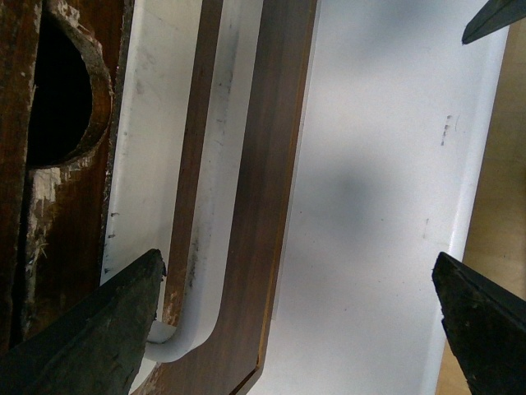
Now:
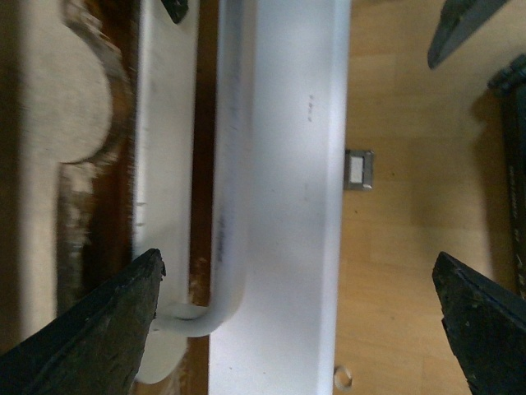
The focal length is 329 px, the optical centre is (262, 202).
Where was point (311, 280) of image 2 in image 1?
[417, 330]
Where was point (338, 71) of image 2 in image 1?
[488, 90]
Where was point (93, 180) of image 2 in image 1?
moved
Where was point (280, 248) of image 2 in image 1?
[382, 288]
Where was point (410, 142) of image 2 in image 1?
hidden
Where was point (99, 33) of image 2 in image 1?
moved
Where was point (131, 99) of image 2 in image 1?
moved
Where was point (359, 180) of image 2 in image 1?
hidden
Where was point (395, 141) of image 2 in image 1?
hidden
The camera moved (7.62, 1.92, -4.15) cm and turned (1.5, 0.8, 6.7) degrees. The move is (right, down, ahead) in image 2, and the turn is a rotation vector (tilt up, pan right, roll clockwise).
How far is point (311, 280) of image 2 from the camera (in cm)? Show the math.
In image 1: (417, 330)
Lens distortion: small
With the camera's turn undone = (417, 330) rotated by (-1.5, -0.8, -6.7) degrees = (427, 320)
Disparity in x = 427 - 311 = 116 px
Pixels from centre = 427 - 262 = 165 px
Depth = (focal length · move right - pixels from centre · move ahead) / disparity = (329 · 7.62 - 165 · (-4.15)) / 116 = (2506.98 - (-684.75)) / 116 = 3191.73 / 116 = 27.5 cm
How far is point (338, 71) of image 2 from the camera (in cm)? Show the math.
In image 1: (488, 90)
Lens distortion: small
With the camera's turn undone = (488, 90) rotated by (-1.5, -0.8, -6.7) degrees = (465, 76)
Disparity in x = 465 - 338 = 127 px
Pixels from centre = 465 - 262 = 203 px
Depth = (focal length · move right - pixels from centre · move ahead) / disparity = (329 · 7.62 - 203 · (-4.15)) / 127 = (2506.98 - (-842.45)) / 127 = 3349.43 / 127 = 26.4 cm
